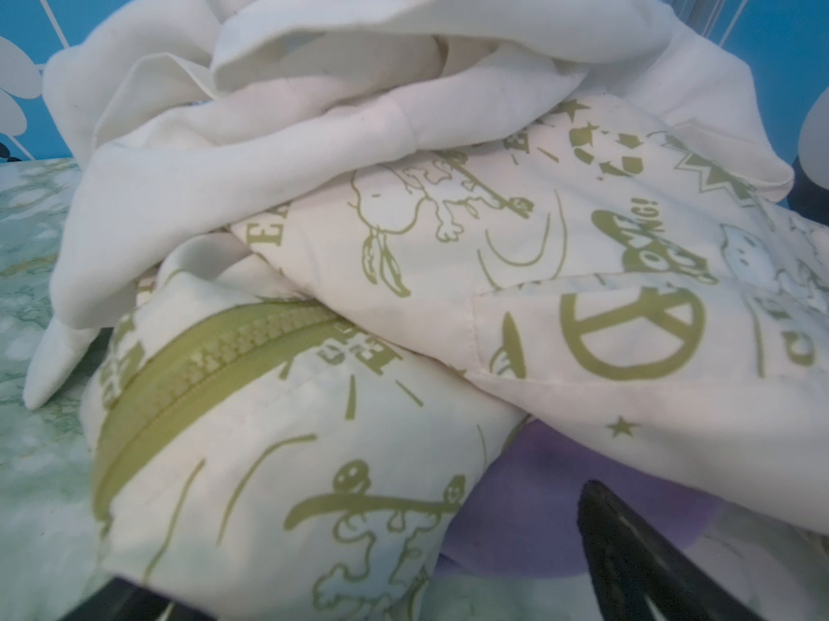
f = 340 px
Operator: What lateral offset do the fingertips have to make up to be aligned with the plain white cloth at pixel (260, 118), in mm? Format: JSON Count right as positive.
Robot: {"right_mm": -43}
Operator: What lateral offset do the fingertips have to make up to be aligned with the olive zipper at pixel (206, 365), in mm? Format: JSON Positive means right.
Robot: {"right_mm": -41}
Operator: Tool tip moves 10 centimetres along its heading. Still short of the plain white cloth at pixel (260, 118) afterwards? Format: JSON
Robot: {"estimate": false}
